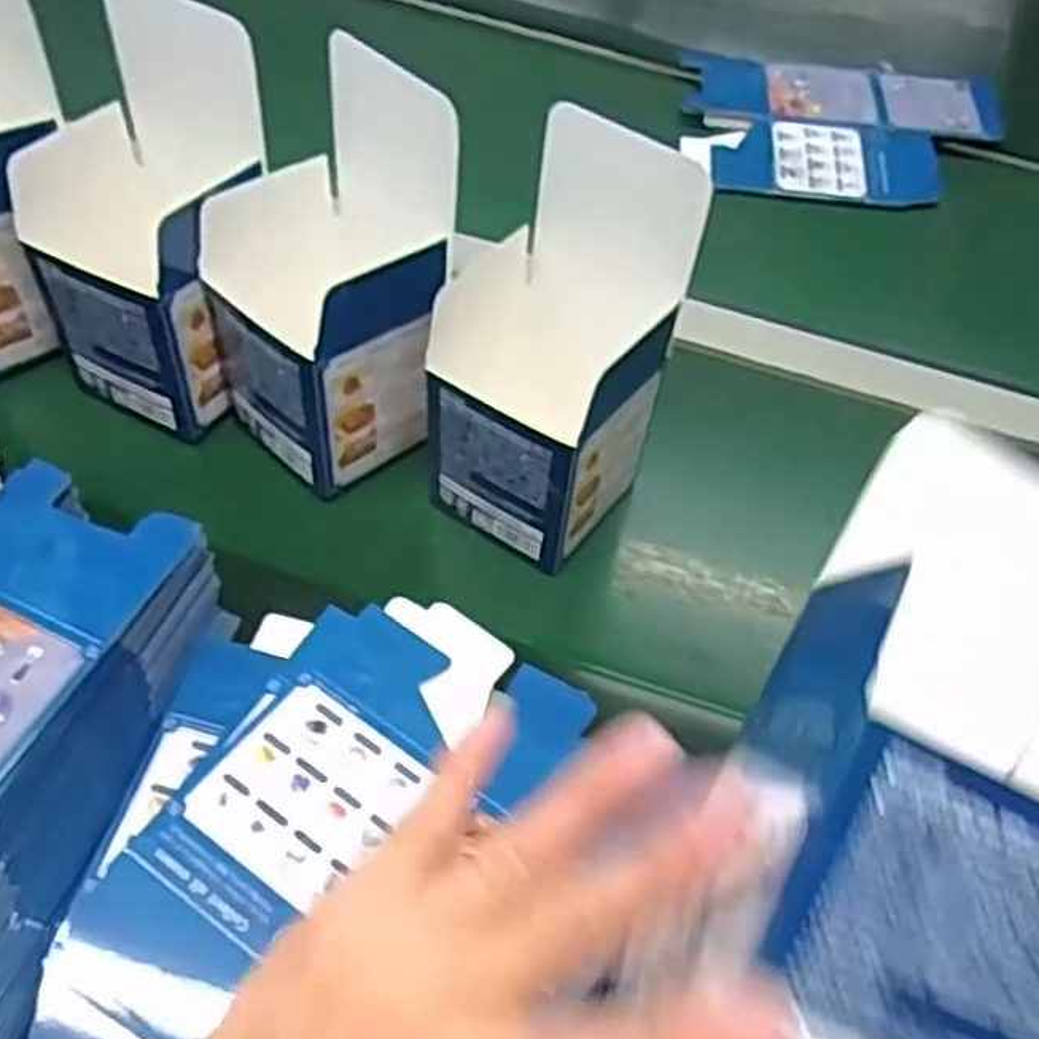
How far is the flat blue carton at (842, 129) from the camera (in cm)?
74.1
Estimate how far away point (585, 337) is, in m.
0.416
